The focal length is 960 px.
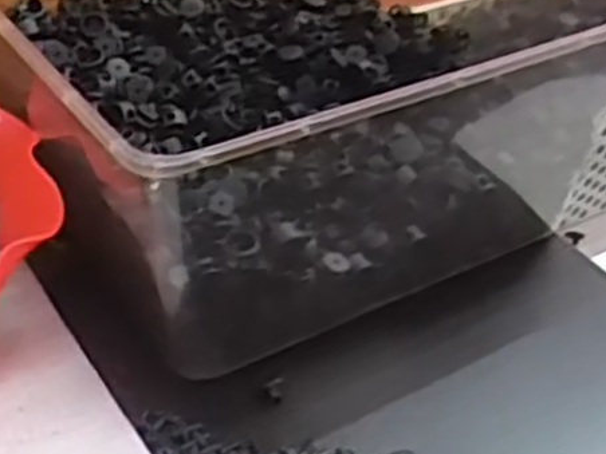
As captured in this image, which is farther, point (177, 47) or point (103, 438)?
point (177, 47)

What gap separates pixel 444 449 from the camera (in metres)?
0.432

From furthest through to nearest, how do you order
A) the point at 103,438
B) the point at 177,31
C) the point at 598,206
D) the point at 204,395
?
the point at 598,206 → the point at 177,31 → the point at 204,395 → the point at 103,438

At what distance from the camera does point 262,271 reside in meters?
0.438

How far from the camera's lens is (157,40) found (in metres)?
0.602

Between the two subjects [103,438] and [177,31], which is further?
[177,31]

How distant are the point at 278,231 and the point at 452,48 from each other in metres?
0.242

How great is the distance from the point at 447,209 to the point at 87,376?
196 mm

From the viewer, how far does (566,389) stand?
48.0 centimetres

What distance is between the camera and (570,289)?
0.544 metres

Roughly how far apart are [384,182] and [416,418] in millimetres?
131

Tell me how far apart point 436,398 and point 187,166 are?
7.42 inches

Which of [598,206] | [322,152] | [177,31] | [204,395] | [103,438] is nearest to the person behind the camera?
[103,438]

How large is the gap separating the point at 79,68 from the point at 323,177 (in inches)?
6.29

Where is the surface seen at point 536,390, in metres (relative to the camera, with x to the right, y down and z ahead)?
(0.118, 0.082, 0.480)

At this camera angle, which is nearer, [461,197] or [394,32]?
[461,197]

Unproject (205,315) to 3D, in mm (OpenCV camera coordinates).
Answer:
(-44, 40, 436)

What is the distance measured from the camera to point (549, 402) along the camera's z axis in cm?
47.3

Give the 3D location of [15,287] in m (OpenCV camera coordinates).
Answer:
(-0.152, 0.032, 0.507)

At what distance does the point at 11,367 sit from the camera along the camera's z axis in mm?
459

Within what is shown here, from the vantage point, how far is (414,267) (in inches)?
19.97

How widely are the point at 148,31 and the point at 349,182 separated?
0.577 feet

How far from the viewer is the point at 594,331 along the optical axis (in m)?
0.516
